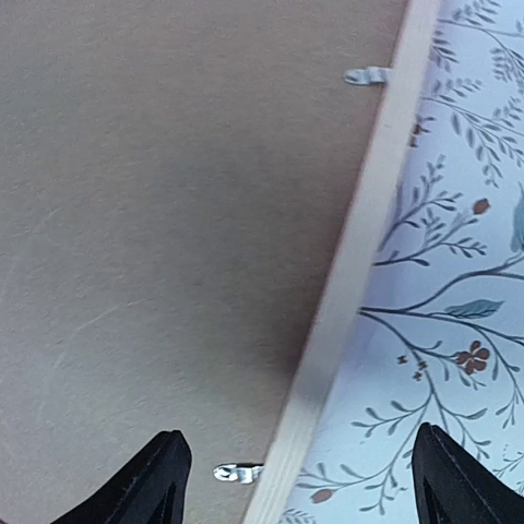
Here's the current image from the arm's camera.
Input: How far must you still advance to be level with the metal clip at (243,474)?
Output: about 2.8cm
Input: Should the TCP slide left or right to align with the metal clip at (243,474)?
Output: left
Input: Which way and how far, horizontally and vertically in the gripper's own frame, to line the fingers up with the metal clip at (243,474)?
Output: left by 2.3cm and down by 5.9cm
